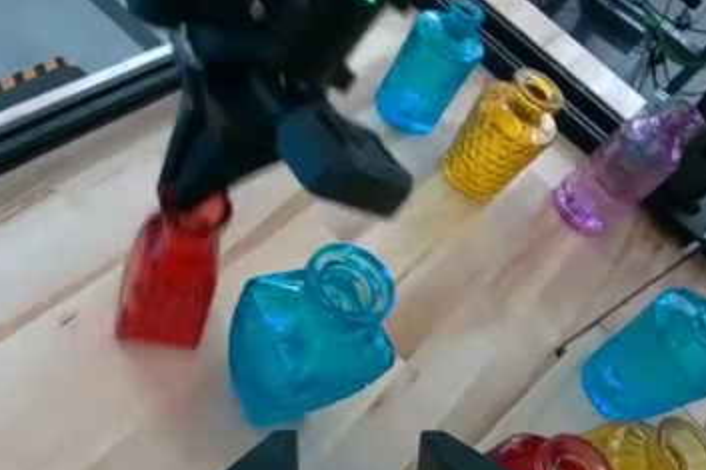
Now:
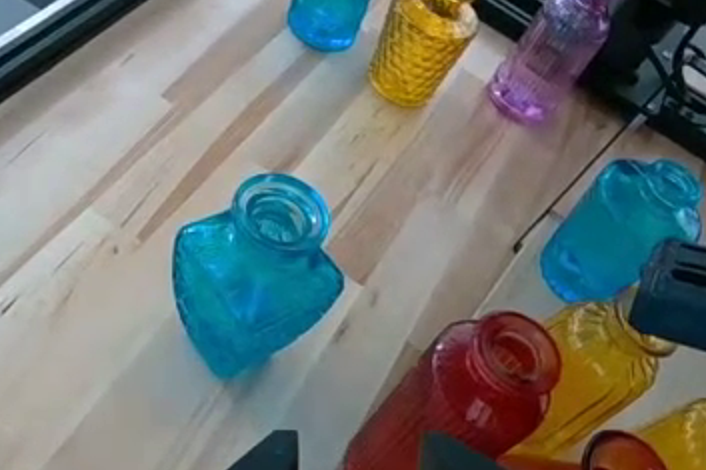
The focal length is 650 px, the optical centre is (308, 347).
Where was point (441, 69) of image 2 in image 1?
[513, 168]
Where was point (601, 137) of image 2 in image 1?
[656, 258]
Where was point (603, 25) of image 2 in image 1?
[675, 154]
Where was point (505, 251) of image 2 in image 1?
[547, 352]
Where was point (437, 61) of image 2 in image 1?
[511, 160]
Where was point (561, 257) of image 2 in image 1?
[604, 370]
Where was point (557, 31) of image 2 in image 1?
[630, 153]
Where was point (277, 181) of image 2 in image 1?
[352, 252]
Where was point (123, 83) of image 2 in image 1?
hidden
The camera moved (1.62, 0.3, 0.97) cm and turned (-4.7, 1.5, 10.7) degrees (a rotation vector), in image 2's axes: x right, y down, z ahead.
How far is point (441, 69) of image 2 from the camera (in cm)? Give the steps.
Match in image 1: (513, 168)
Lens distortion: small
Without the rotation = (513, 168) rotated by (4.7, -1.5, -10.7) degrees = (458, 76)
Parallax in x = 458 - 441 = 17 px
Pixels from centre = 458 - 308 = 150 px
Depth = (focal length × move right - pixels from centre × move ahead) / parallax = (650 × 1.62 - 150 × 0.97) / 17 = (1053 - 145.5) / 17 = 907.5 / 17 = 53.4 cm
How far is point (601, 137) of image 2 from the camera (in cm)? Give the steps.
Match in image 1: (656, 258)
Lens distortion: small
Without the rotation = (656, 258) rotated by (4.7, -1.5, -10.7) degrees = (613, 142)
Parallax in x = 613 - 601 = 12 px
Pixels from centre = 613 - 308 = 305 px
Depth = (focal length × move right - pixels from centre × move ahead) / parallax = (650 × 1.62 - 305 × 0.97) / 12 = (1053 - 295.85) / 12 = 757.15 / 12 = 63.1 cm
